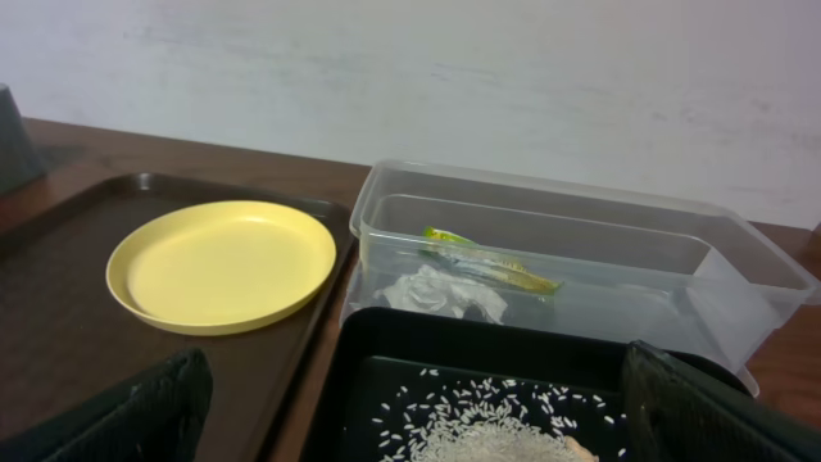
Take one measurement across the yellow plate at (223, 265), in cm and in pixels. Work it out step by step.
Physical span ≈ 18.0 cm
Edges: (108, 268), (331, 268)
Span in pixels = 331 − 108 = 223 px
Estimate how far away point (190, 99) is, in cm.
59.2
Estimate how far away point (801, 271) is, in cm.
29.7
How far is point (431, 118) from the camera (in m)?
0.568
